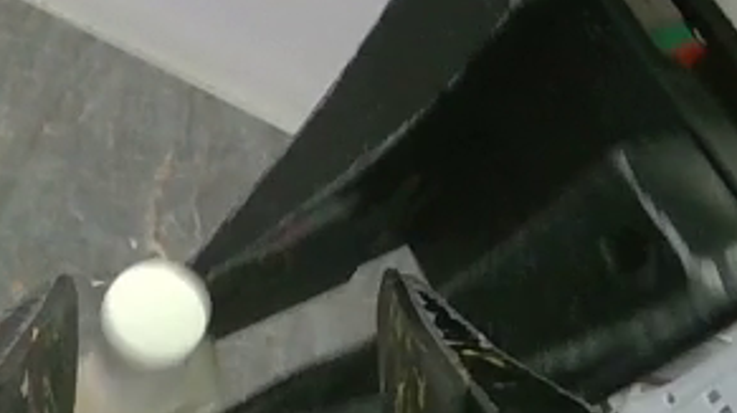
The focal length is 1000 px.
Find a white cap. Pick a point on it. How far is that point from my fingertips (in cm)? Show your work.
Where the fingertips would meet: pixel (229, 297), depth ≈ 14.9 cm
White cap: pixel (155, 307), depth ≈ 14.8 cm
Forward = object depth - fingertip depth = 14.8 - 14.9 = -0.1 cm
Right of the fingertips ≈ -1.1 cm
Down from the fingertips ≈ 0.1 cm
Distance = sqrt(forward^2 + right^2 + down^2) = sqrt((-0.1)^2 + (-1.1)^2 + 0.1^2) = 1.1 cm
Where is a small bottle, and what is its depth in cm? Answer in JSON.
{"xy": [150, 373], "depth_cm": 15.3}
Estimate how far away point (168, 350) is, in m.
0.147
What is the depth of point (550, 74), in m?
0.159
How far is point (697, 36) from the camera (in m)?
0.144
